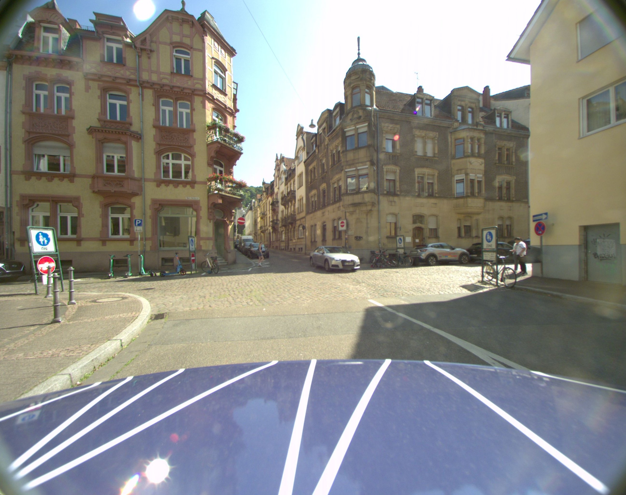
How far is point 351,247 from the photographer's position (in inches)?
710

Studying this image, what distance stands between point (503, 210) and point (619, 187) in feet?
51.8

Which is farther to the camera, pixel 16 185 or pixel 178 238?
pixel 178 238

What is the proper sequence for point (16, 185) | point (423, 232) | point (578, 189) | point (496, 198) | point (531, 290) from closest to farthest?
1. point (531, 290)
2. point (578, 189)
3. point (16, 185)
4. point (423, 232)
5. point (496, 198)

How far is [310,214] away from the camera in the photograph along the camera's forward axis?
1037 inches

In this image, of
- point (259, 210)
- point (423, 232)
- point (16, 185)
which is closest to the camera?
point (16, 185)

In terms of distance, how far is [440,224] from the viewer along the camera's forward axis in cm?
1884

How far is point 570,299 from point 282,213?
36.1 metres

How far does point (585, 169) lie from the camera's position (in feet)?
25.3

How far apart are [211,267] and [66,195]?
959 cm

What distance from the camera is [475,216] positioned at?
19.7 m

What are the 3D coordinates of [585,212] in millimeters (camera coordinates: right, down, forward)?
(9532, -1302, 7719)

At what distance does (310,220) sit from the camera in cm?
2624

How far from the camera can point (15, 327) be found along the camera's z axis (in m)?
4.21

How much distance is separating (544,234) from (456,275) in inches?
145

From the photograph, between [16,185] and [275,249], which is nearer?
[16,185]

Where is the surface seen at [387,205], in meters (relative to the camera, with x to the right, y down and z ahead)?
(5.93, -3.60, 17.66)

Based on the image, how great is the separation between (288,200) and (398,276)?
25.0m

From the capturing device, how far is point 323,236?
76.8 feet

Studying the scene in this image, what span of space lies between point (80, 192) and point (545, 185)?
23381 millimetres

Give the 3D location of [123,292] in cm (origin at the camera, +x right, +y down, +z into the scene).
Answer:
(-722, 159, 831)

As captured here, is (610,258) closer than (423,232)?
Yes

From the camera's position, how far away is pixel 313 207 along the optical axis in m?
26.3
